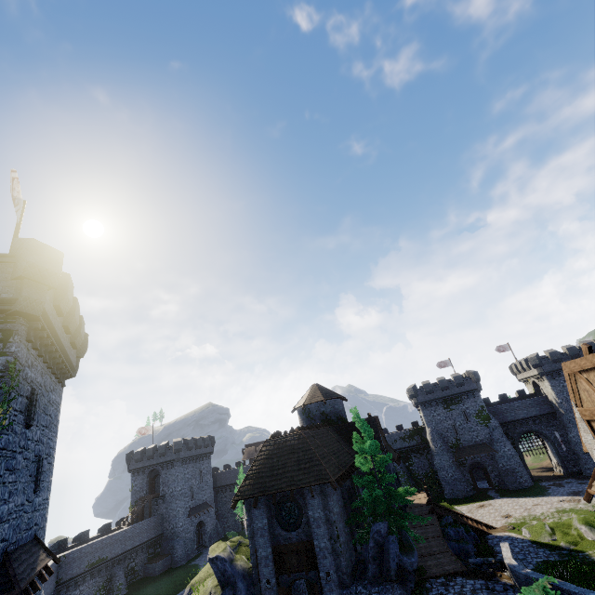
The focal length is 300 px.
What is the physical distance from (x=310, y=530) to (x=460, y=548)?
11.2 metres

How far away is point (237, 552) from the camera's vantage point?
2645 cm

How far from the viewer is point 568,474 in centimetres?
4516

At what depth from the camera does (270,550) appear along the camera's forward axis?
18453 mm

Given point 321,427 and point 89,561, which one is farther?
point 89,561

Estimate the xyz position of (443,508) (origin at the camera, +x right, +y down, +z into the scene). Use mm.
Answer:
(14458, 20792, 29375)

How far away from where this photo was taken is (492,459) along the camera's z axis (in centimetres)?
4616

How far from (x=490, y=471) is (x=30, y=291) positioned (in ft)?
194

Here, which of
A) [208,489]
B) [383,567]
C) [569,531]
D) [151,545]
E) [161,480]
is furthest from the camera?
[208,489]

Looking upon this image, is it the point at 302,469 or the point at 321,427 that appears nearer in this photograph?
the point at 302,469

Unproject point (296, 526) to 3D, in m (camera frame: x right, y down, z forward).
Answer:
(-0.09, 14.50, 18.83)

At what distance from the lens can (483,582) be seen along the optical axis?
51.7ft

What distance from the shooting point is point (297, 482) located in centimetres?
1920

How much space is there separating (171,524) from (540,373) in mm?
63805

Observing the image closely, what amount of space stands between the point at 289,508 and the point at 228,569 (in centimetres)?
520

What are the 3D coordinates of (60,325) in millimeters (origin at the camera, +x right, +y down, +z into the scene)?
(-12675, 1519, 15938)

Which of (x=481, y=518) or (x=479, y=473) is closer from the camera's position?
(x=481, y=518)

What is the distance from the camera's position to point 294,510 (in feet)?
63.4

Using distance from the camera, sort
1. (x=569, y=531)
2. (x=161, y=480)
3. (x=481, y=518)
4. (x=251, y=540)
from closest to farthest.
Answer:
(x=251, y=540) → (x=569, y=531) → (x=481, y=518) → (x=161, y=480)

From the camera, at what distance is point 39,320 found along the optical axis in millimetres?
12789

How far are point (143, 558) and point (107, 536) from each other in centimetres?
815

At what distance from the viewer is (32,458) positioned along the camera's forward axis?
13484 mm

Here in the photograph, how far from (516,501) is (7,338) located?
173ft
